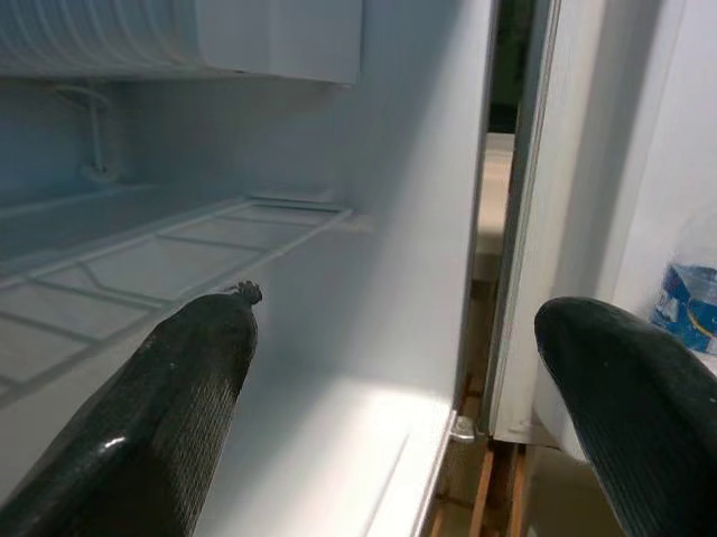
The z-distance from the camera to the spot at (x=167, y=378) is 65 millimetres.
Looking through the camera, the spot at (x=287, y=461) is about 354 millimetres away.
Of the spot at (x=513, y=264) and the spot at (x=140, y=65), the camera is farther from the spot at (x=513, y=264).
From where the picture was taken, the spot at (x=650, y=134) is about 298 millimetres away.
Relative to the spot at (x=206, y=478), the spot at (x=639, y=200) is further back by 239 millimetres.
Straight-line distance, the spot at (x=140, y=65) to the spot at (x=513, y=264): 276 millimetres.
